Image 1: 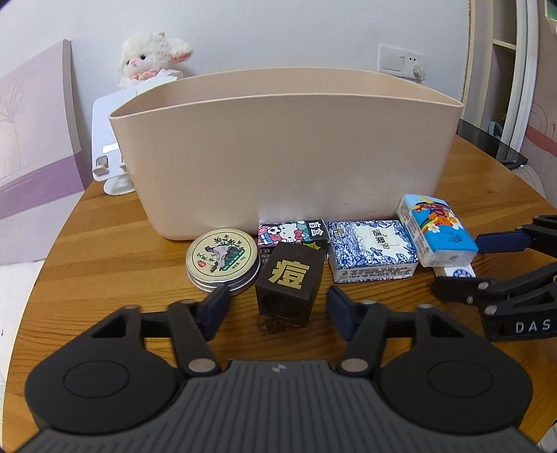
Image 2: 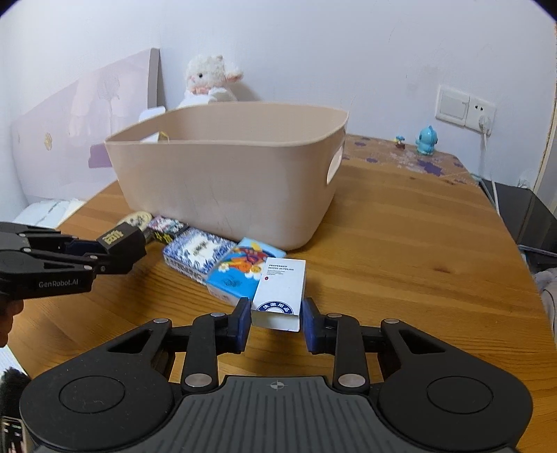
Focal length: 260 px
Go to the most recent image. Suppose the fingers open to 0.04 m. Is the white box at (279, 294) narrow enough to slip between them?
Yes.
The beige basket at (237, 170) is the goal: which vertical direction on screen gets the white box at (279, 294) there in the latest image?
Up.
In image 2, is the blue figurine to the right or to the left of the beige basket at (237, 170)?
Right.
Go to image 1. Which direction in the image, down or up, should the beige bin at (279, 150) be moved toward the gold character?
Down.
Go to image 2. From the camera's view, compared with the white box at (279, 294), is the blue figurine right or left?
Right.
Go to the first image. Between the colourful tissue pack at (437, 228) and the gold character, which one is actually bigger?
The colourful tissue pack.
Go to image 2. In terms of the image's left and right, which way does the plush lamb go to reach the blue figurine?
Right.
